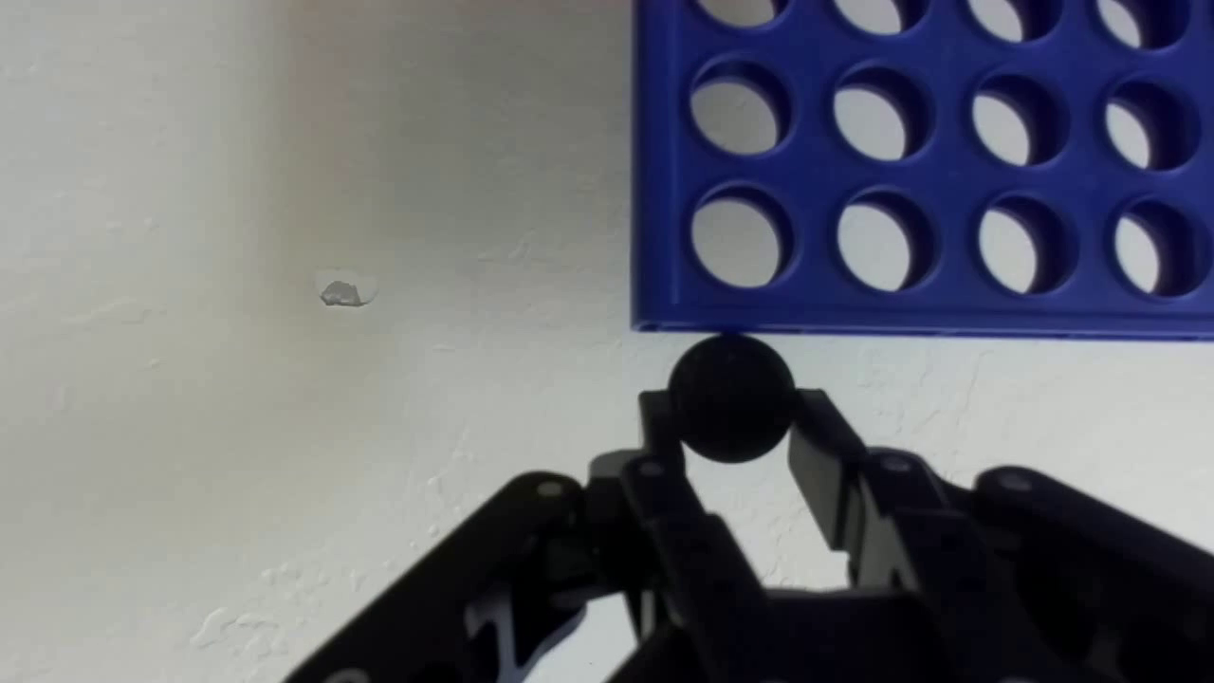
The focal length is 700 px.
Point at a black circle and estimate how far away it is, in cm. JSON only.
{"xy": [731, 387], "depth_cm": 16.4}
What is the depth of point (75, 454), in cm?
20.5
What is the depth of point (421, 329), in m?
0.237
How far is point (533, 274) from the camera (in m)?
0.251
